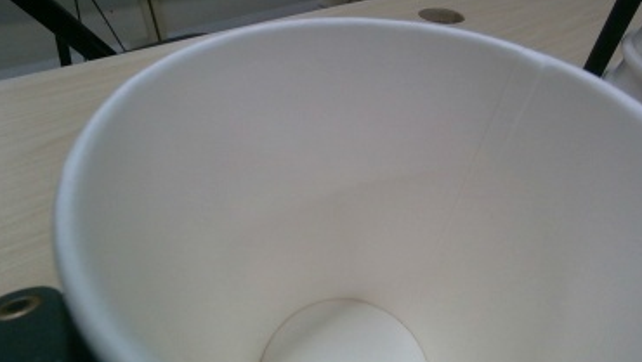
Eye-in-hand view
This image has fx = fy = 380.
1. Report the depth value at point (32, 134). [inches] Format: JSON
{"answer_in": 9}
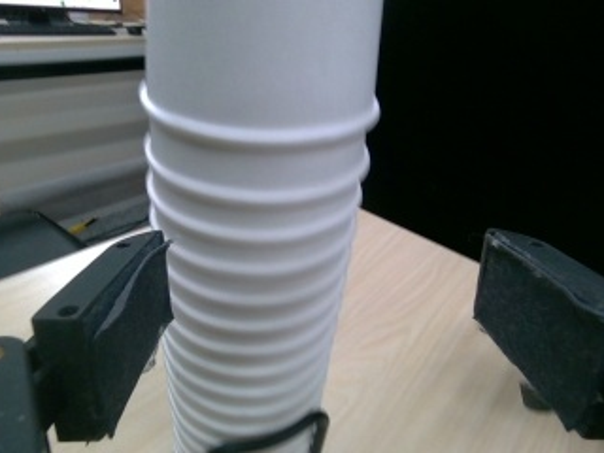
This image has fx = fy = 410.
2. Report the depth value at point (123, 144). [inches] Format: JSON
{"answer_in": 68}
